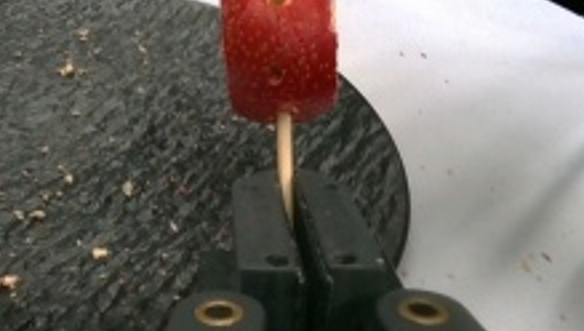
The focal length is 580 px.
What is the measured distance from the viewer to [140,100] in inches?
9.37

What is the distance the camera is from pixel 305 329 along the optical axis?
0.274ft

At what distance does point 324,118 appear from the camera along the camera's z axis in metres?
0.249

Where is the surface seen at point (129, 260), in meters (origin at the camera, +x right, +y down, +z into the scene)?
(-0.051, 0.029, 0.174)

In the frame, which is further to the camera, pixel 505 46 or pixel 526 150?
pixel 505 46

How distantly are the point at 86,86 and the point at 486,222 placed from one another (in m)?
0.177

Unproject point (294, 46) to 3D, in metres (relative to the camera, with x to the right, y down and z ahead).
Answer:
(0.000, -0.019, 0.093)

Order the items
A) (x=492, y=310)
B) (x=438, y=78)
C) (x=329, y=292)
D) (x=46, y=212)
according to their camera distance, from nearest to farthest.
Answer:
(x=329, y=292), (x=46, y=212), (x=492, y=310), (x=438, y=78)

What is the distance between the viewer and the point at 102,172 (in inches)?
7.90

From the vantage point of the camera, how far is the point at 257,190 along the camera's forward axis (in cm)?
10.0

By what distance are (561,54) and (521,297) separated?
0.241 metres

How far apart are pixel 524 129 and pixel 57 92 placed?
0.237m

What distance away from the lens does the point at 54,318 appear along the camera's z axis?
14.6 cm

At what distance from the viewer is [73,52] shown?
0.245 meters

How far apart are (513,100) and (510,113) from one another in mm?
17

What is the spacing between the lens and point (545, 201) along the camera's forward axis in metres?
0.278

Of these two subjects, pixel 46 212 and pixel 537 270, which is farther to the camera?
pixel 537 270

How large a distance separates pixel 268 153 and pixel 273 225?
5.68 inches

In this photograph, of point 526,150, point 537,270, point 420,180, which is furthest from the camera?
point 526,150

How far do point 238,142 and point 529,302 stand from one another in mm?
125

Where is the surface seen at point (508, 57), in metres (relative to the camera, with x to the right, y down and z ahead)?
(0.135, -0.068, 0.388)

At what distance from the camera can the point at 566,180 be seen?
0.295 meters
